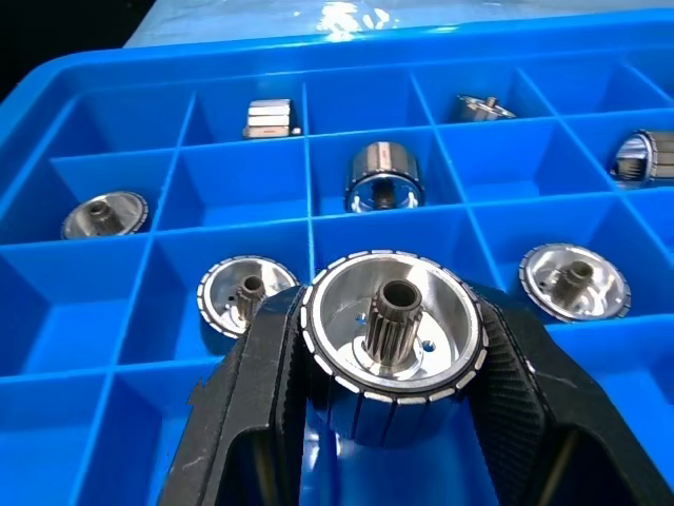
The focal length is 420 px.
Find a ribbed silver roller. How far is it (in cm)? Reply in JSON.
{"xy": [393, 343], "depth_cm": 7.3}
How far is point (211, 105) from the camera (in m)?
0.193
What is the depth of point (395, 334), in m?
0.072
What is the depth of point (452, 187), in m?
0.151
